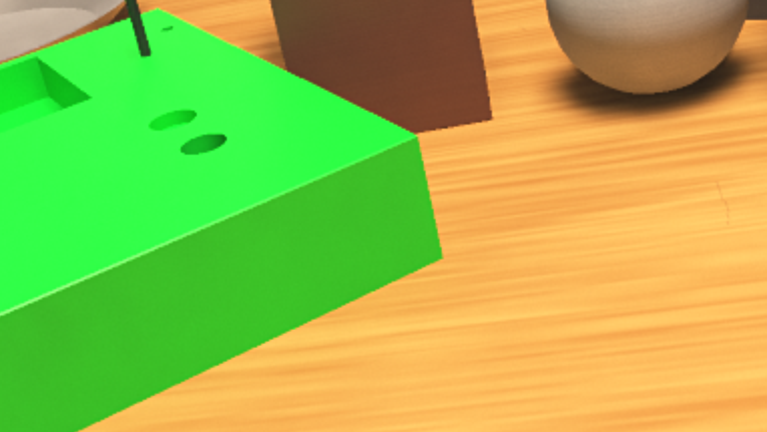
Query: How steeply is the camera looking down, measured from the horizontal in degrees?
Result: ~27 degrees
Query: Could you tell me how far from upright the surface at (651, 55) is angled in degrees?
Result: ~17 degrees
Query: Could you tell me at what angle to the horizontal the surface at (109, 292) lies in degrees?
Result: ~90 degrees
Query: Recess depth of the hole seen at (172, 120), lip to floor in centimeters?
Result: ~0.5 cm
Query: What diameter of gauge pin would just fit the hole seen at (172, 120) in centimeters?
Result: ~1.6 cm
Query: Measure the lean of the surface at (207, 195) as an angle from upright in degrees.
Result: ~90 degrees
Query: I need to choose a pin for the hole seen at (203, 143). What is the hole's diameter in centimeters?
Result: ~1.4 cm
